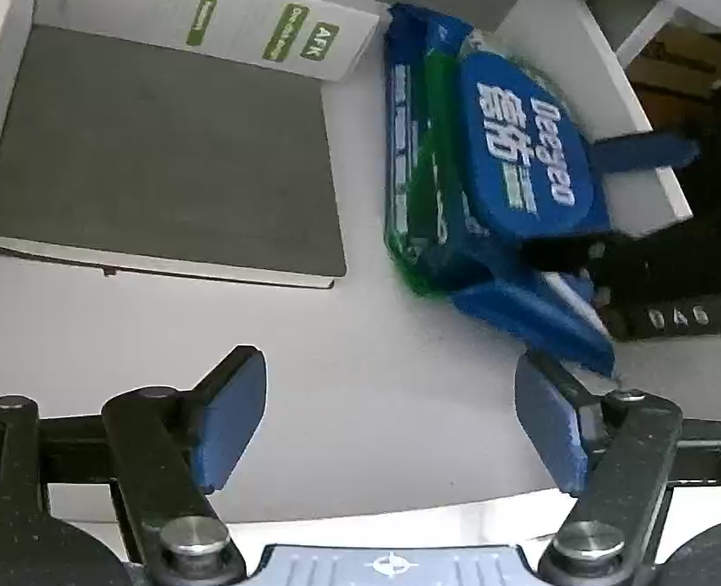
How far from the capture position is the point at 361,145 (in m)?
0.335

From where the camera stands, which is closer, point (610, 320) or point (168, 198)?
point (610, 320)

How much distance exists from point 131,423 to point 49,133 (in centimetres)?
19.9

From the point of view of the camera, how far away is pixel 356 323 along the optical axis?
11.31 inches

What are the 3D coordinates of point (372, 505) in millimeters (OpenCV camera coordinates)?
(4, 83, 252)

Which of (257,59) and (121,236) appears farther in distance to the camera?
(257,59)

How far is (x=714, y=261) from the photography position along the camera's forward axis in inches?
7.52

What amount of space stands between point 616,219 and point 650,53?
60.4cm

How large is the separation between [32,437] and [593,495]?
0.252ft

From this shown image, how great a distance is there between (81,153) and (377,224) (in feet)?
0.464

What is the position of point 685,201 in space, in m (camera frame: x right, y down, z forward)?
(0.165, -0.043, 0.309)

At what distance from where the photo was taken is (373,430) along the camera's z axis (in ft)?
0.879

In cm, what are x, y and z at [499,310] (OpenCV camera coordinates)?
(5.7, 0.8, 27.0)

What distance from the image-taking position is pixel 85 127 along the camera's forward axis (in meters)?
0.258

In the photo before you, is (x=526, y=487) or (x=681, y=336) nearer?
(x=681, y=336)

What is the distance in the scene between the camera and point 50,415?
214 millimetres

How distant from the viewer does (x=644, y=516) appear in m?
0.069

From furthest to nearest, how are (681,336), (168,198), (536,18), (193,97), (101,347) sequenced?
(536,18) → (193,97) → (168,198) → (101,347) → (681,336)

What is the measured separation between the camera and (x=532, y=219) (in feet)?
0.918

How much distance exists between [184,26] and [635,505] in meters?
0.286

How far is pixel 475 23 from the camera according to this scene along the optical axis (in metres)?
0.439

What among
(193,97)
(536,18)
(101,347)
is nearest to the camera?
(101,347)
